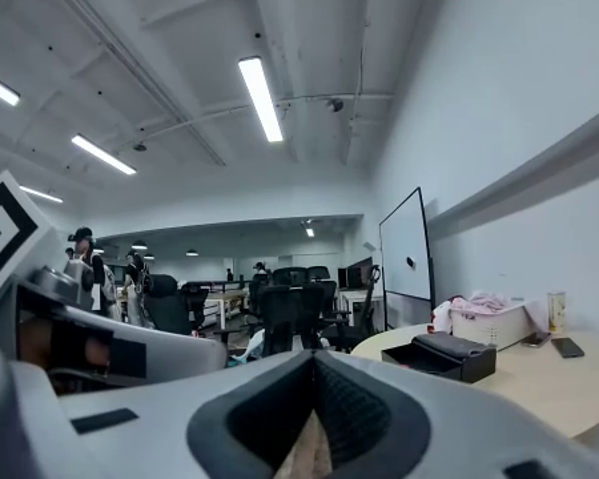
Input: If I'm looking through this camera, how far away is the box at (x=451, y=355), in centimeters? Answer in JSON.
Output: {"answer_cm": 38.6}
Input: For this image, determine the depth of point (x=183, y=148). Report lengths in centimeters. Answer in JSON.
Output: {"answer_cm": 342.1}
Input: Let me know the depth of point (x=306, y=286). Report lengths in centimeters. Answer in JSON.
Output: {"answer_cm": 140.7}
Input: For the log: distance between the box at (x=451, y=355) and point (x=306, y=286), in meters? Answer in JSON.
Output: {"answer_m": 1.077}
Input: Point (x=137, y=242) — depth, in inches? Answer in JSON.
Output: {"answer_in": 211.3}
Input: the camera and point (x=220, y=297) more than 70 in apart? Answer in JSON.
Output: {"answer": true}
